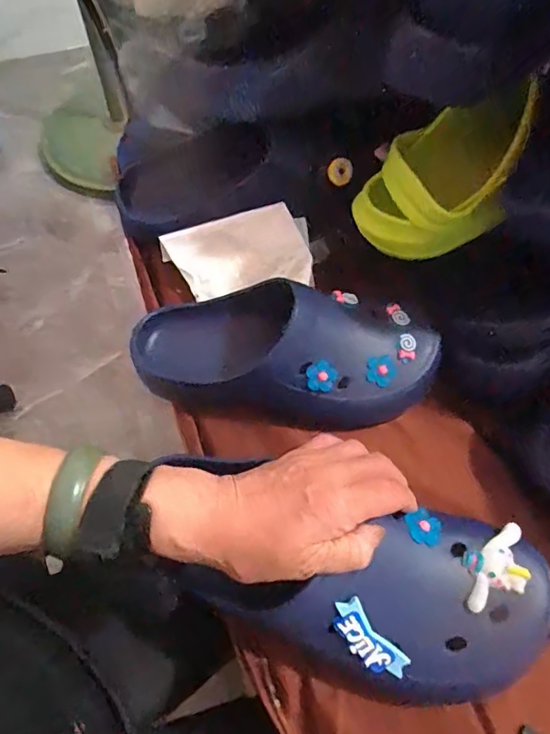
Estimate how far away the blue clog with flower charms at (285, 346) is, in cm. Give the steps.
Endpoints: (133, 327), (434, 378)
True size: about 24.9 cm
Size in the image = sqrt((434 - 133)^2 + (378 - 327)^2) = 305 px
Focal length: about 520 px
Distance from the camera = focal length * true size / size in the image = 520 * 24.9 / 305 = 42.5 cm
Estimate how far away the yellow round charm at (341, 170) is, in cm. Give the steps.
Endpoints: (340, 157), (340, 187)
True size: about 2.8 cm
Size in the image = 187 - 157 = 30 px
Distance from the camera = focal length * true size / size in the image = 520 * 2.8 / 30 = 48.5 cm
